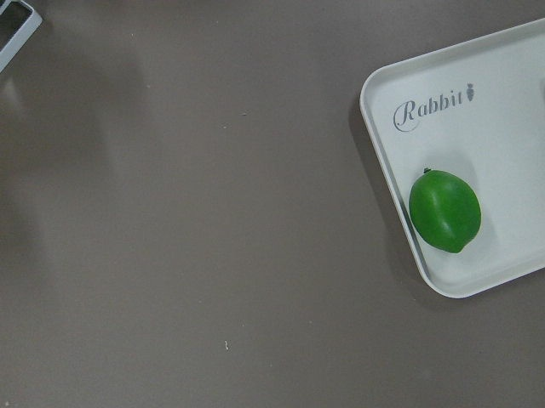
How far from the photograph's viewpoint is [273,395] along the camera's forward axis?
344 mm

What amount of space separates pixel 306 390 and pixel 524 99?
343 millimetres

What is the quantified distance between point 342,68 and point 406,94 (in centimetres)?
6.6

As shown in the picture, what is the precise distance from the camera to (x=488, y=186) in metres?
0.372

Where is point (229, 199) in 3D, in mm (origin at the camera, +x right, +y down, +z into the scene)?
(-39, -6, 358)

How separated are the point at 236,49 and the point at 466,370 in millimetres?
362

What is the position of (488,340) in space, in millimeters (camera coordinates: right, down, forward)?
(196, 122, 360)

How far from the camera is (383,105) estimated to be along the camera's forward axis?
0.374 metres

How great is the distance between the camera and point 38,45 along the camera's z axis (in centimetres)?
36.1

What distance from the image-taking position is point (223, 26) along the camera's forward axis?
0.373 metres

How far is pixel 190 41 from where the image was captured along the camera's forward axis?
370mm

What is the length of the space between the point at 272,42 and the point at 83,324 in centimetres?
30.6

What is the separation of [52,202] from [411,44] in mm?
364

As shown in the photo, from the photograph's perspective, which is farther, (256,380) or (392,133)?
(392,133)

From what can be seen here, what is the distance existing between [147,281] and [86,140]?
0.454 feet

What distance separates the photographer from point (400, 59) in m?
0.381

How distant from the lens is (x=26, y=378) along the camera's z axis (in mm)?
334

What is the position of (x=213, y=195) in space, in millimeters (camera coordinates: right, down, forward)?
(-54, -9, 358)

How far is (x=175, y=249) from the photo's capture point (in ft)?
1.152
